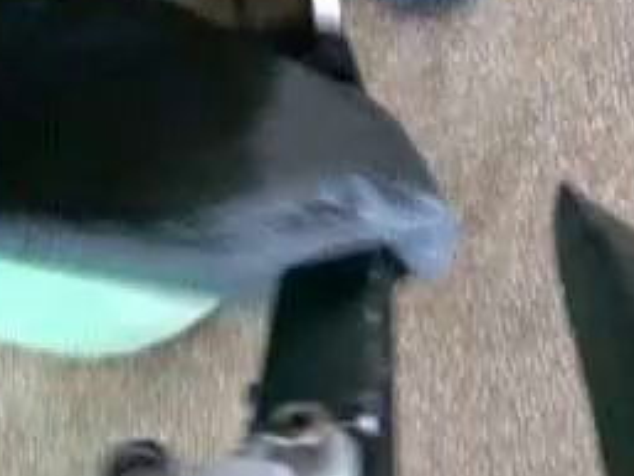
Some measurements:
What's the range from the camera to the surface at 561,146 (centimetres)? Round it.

32 cm

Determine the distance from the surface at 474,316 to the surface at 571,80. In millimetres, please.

84 mm

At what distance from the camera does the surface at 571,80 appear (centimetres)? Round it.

32 cm

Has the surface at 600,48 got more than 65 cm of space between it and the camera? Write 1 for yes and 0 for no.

0

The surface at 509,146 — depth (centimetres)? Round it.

32 cm

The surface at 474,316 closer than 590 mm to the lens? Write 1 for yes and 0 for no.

1

